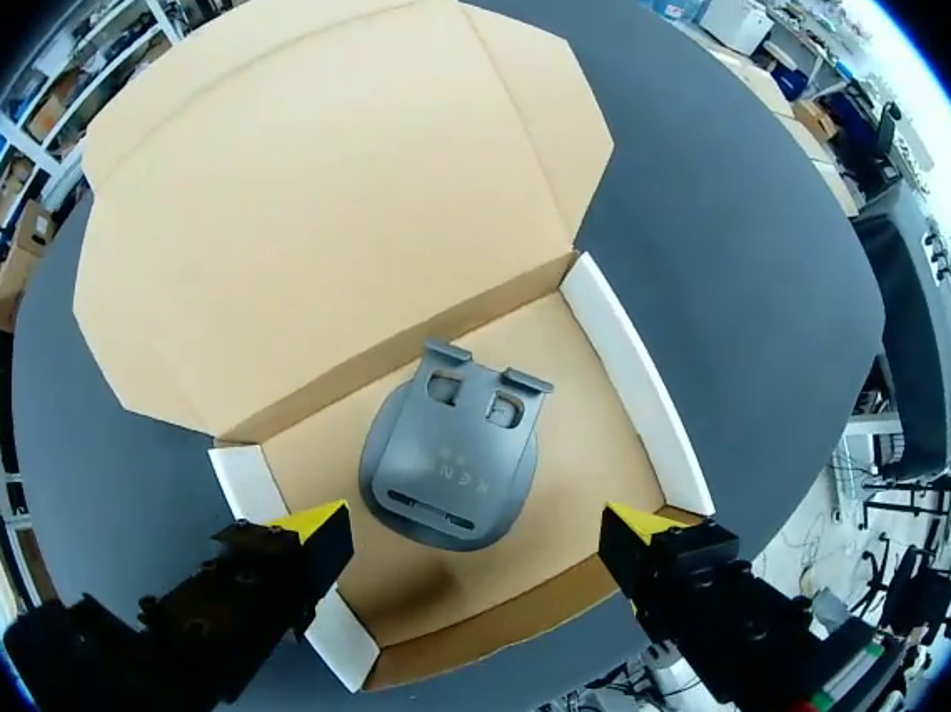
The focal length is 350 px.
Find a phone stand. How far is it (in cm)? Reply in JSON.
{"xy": [452, 461], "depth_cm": 14.4}
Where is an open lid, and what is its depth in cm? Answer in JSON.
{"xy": [324, 210], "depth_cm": 11.0}
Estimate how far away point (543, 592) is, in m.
0.153
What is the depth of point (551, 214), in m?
0.135
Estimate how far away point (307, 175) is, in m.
0.101
